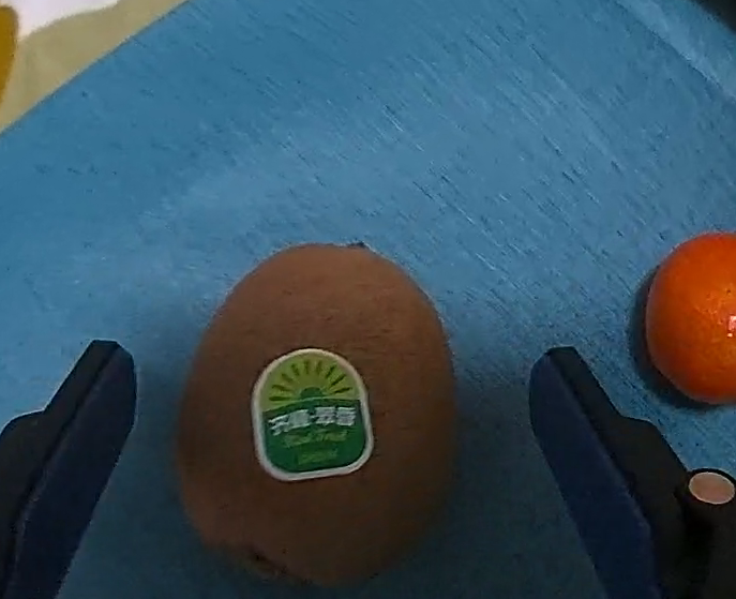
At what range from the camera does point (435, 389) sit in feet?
0.37

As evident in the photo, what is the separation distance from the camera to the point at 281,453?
0.10 metres

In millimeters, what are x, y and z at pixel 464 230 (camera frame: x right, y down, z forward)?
(22, -16, 152)

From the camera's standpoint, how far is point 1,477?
0.08 metres

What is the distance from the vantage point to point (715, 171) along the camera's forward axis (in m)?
0.16

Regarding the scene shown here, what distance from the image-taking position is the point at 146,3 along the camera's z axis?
0.38m

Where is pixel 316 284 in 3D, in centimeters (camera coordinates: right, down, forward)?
(-0.9, -0.3, 11.3)

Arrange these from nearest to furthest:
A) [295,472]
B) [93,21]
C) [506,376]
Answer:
[295,472] < [506,376] < [93,21]

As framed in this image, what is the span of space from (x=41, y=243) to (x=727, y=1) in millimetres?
219

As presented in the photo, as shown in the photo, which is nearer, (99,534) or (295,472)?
(295,472)

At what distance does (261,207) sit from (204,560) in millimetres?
81

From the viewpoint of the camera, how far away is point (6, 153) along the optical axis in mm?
154

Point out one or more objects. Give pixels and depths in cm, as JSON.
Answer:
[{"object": "kiwi", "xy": [319, 443], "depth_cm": 10.0}]

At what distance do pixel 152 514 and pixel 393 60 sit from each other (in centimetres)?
12.7

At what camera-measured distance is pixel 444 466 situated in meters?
0.11

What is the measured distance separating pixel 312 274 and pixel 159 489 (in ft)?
0.20

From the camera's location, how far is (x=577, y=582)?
0.13 metres
